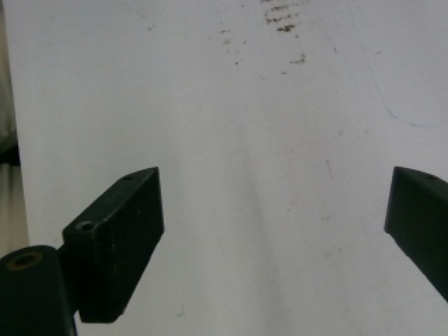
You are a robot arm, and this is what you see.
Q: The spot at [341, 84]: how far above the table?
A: It's 0.0 centimetres up.
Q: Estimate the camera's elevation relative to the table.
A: It's 23.9 centimetres up.
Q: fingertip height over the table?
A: I'd estimate 12.8 centimetres.
